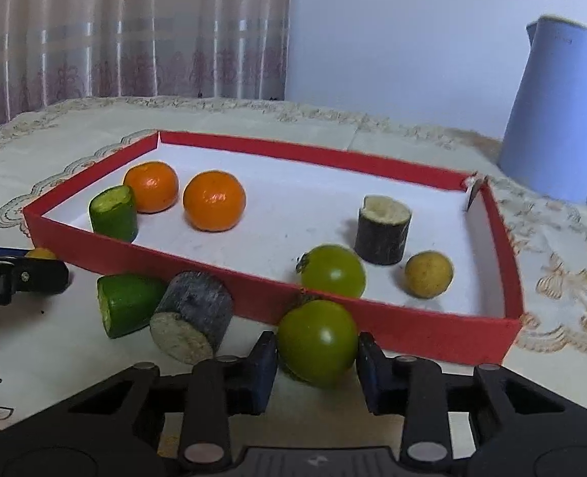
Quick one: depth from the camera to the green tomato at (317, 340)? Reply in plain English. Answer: The z-distance from the camera to the green tomato at (317, 340) is 130 millimetres.
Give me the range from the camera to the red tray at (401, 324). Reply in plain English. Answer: The camera is separated from the red tray at (401, 324) by 168 millimetres.
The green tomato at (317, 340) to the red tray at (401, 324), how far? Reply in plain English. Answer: The real-world distance between the green tomato at (317, 340) and the red tray at (401, 324) is approximately 57 millimetres.
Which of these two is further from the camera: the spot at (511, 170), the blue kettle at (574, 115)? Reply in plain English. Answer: Given the spot at (511, 170) and the blue kettle at (574, 115), the farther one from the lens is the spot at (511, 170).
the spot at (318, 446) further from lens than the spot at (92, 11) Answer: No.
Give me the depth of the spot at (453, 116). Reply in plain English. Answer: The depth of the spot at (453, 116) is 1044 millimetres.
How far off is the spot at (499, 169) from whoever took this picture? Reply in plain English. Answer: The distance between the lens and the spot at (499, 169) is 458 millimetres.
